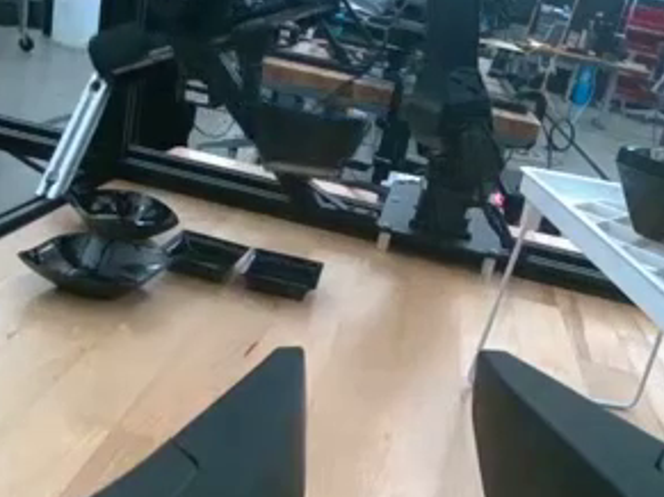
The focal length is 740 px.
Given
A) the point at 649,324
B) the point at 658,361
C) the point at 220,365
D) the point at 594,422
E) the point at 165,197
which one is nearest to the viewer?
the point at 594,422

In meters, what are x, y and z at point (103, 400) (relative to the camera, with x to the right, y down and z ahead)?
(-0.128, 0.085, 0.409)

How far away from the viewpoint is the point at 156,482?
0.066 metres

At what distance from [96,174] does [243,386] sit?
768mm

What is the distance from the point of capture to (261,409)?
83 mm

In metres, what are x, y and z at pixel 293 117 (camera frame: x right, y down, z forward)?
(-0.030, -0.100, 0.572)

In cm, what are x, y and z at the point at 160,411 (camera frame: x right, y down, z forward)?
(-9.7, 9.2, 41.1)

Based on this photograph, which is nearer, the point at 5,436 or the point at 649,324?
the point at 5,436

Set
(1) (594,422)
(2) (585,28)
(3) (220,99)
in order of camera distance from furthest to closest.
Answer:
(2) (585,28) > (3) (220,99) > (1) (594,422)

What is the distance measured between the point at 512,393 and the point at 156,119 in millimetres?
820

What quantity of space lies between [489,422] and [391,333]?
479 mm

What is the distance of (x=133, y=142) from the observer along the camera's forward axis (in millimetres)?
851

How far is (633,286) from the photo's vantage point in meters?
0.307

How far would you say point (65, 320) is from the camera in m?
0.487

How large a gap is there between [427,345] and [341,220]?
24.2 cm

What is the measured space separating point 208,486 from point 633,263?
0.282 m

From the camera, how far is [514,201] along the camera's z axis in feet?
2.558

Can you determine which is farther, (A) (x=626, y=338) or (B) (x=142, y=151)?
(B) (x=142, y=151)

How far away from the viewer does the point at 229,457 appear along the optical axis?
7.1 centimetres

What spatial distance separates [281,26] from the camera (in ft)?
1.812

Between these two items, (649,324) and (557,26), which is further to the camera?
(557,26)

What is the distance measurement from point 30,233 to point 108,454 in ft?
1.004

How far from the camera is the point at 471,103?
27.41 inches
